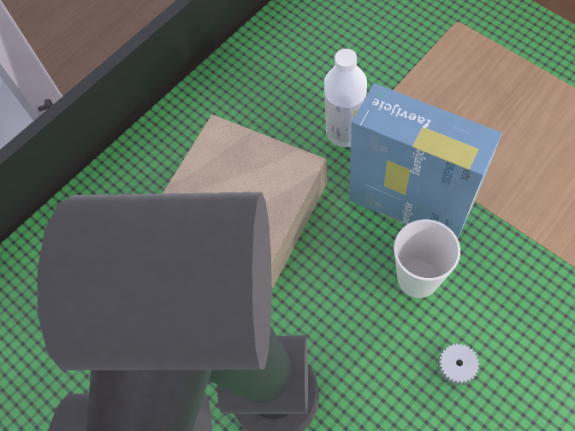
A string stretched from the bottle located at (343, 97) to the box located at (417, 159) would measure 17.5 centimetres.
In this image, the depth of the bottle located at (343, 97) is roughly 94.9 centimetres.
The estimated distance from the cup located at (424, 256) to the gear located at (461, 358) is 15.3 centimetres.
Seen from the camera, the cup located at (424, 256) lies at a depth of 96.4 centimetres.
